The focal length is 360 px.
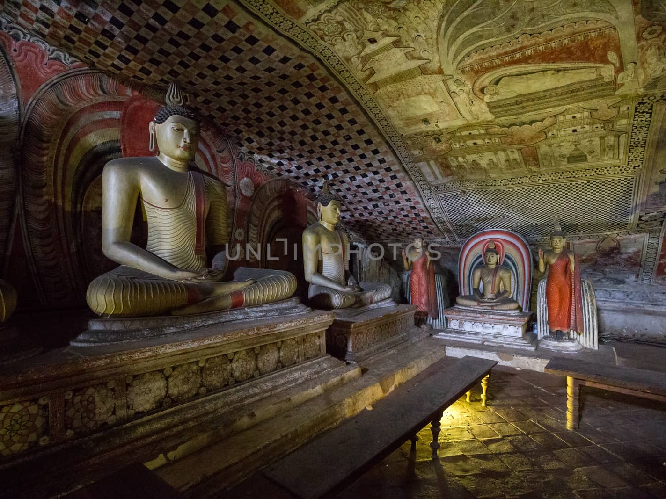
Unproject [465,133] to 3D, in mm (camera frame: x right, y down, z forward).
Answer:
(1491, -1306, 4081)

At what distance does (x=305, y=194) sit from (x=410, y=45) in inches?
107

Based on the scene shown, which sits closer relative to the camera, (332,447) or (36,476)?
(36,476)

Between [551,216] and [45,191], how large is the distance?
5.61m

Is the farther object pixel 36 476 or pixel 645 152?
pixel 645 152

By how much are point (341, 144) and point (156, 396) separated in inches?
136

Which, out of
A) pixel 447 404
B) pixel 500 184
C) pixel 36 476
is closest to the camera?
pixel 36 476

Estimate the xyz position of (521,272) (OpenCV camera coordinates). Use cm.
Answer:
(278, 35, 538)

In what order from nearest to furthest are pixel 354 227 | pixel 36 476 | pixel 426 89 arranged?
pixel 36 476 → pixel 426 89 → pixel 354 227

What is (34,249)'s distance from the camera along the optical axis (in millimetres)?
2799

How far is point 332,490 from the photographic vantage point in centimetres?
149

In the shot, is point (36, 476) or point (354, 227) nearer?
point (36, 476)

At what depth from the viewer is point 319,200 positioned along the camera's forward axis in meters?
4.04

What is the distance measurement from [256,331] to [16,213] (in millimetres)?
2072

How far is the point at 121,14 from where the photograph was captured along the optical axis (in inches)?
106

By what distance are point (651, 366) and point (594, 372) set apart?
1.91m

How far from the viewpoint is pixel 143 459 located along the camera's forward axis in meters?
1.60

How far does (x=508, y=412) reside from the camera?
3.23 meters

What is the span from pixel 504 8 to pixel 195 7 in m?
2.37

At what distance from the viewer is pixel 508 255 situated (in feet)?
17.9

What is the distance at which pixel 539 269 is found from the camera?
16.0 feet

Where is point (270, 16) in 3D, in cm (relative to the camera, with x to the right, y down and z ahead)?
(-49, -186, 289)

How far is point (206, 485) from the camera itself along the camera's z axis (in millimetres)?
1585
